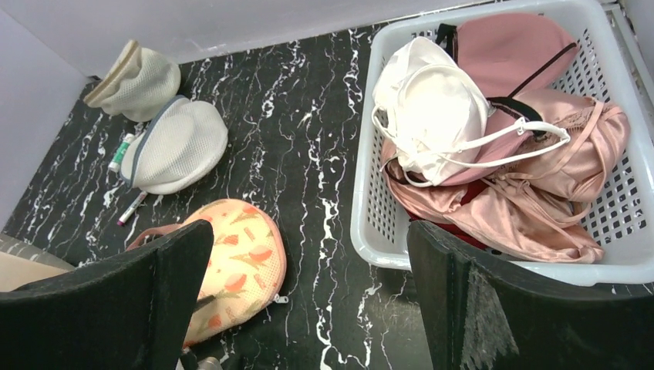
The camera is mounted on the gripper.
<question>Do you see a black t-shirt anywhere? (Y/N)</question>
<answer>N</answer>
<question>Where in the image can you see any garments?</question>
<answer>(540, 185)</answer>
